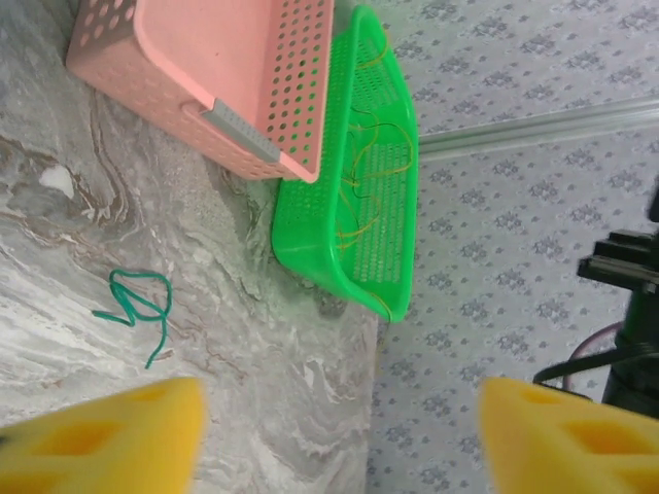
- the pink basket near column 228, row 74 fingertip range: 388 millimeters
